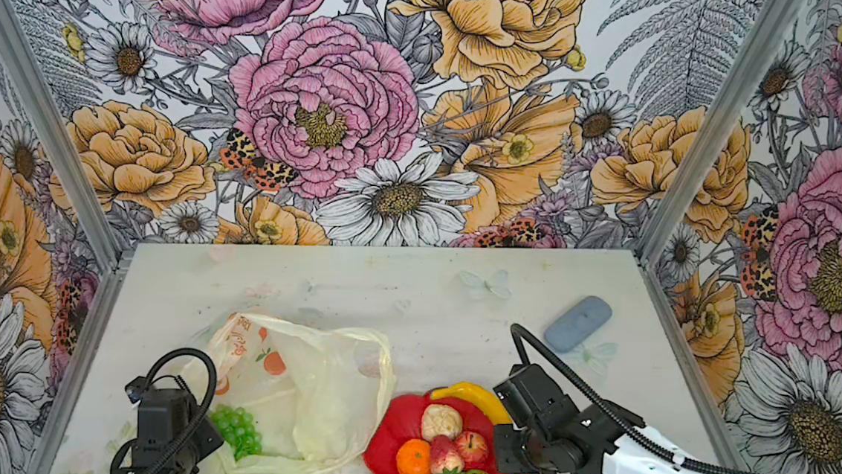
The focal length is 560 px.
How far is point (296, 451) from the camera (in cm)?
91.9
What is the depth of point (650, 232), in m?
1.23
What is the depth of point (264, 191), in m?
1.16
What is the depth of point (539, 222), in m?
1.23
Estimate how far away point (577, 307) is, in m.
1.11
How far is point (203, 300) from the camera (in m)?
1.17
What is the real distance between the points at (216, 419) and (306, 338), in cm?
21.8
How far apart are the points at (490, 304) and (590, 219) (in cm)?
30.3
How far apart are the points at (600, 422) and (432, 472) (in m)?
0.32
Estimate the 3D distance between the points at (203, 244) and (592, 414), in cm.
93.2
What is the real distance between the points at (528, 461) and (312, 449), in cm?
35.5
